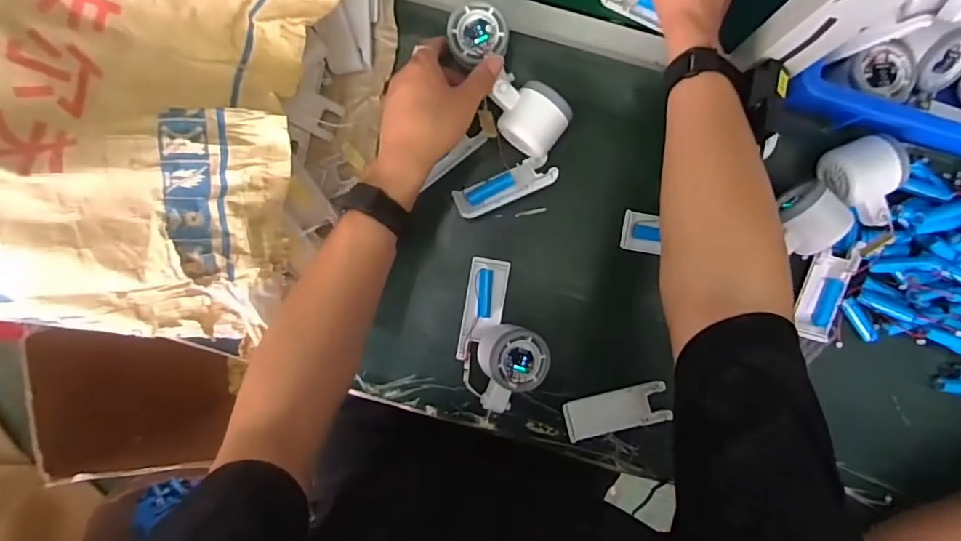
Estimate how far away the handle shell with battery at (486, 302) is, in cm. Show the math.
Edges: (482, 257), (464, 360)
Real size ≈ 10.6 cm
Size in the image = √((482 − 464)² + (360 − 257)²) = 105 px
Focal length ≈ 510 px
Distance = focal length × real size ÷ size in the image = 510 × 10.6 ÷ 105 = 51.5 cm
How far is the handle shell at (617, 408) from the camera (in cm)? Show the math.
Edges: (562, 414), (665, 389)
Real size ≈ 10.8 cm
Size in the image = √((665 − 562)² + (414 − 389)²) = 106 px
Distance = focal length × real size ÷ size in the image = 510 × 10.8 ÷ 106 = 52.0 cm
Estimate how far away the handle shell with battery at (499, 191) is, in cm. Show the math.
Edges: (457, 211), (556, 167)
Real size ≈ 10.9 cm
Size in the image = √((556 − 457)² + (211 − 167)²) = 108 px
Distance = focal length × real size ÷ size in the image = 510 × 10.9 ÷ 108 = 51.5 cm
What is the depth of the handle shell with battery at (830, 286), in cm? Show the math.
Edges: (860, 241), (820, 342)
Real size ≈ 10.8 cm
Size in the image = √((860 − 820)² + (342 − 241)²) = 109 px
Distance = focal length × real size ÷ size in the image = 510 × 10.8 ÷ 109 = 50.5 cm
